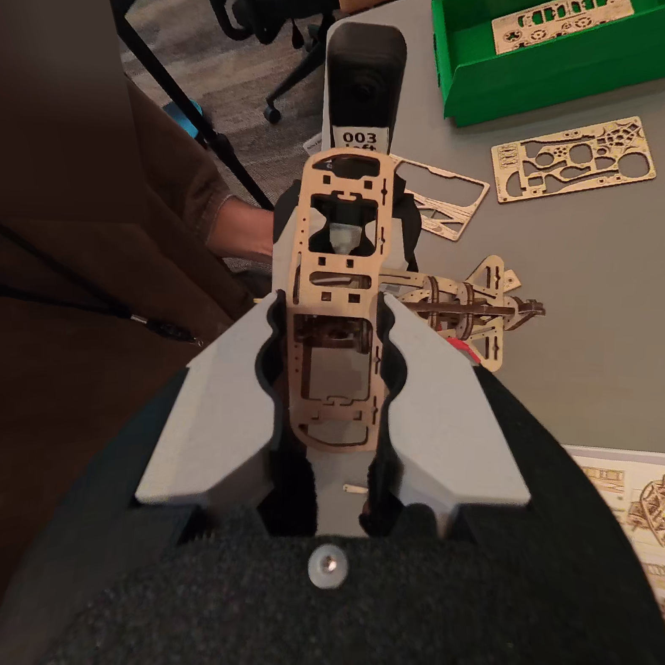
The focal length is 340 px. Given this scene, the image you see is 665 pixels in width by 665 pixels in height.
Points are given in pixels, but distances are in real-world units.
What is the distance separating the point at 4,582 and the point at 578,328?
0.53 meters

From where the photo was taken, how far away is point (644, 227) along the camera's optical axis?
14.98 inches

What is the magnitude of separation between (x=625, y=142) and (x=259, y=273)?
530 millimetres

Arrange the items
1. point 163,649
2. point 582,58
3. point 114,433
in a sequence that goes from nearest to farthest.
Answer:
point 163,649 < point 114,433 < point 582,58

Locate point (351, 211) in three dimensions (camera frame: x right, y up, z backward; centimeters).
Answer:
(1.4, 8.6, -24.3)

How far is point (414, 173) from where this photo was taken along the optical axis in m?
0.49

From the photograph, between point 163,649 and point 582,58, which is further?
point 582,58

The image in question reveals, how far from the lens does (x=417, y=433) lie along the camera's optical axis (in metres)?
0.07

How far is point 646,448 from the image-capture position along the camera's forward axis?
12.94 inches

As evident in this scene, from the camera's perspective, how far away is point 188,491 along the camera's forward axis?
64 millimetres

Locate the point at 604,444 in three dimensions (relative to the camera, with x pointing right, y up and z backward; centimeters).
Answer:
(27.3, -11.1, -34.0)

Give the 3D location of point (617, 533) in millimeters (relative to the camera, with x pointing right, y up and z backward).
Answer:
(48, -34, -57)

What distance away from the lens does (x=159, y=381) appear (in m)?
0.34

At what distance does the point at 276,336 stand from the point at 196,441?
0.04 metres

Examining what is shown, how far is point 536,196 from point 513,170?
4.9 cm

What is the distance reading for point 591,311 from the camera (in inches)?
14.77

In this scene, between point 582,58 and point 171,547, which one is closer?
point 171,547

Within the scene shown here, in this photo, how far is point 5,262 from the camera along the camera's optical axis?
0.23 m

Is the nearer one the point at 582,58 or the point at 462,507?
the point at 462,507

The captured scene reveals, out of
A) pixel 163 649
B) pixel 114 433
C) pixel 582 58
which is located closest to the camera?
pixel 163 649

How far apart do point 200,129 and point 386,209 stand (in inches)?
28.40

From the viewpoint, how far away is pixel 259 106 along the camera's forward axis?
1.58m

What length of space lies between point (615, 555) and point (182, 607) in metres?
0.07
